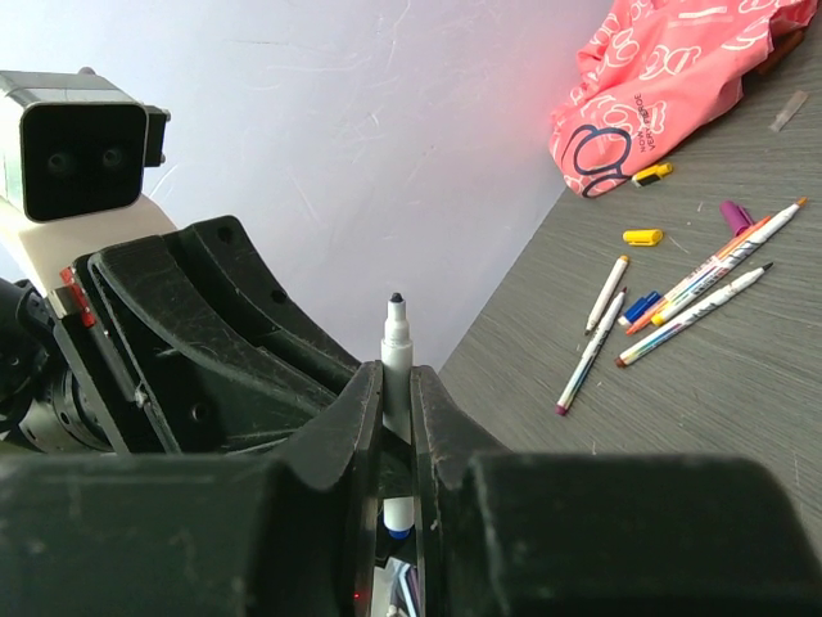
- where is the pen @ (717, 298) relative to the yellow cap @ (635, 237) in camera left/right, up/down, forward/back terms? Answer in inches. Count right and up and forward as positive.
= 0.4, -2.5, -4.4
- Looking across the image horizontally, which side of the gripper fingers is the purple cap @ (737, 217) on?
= right
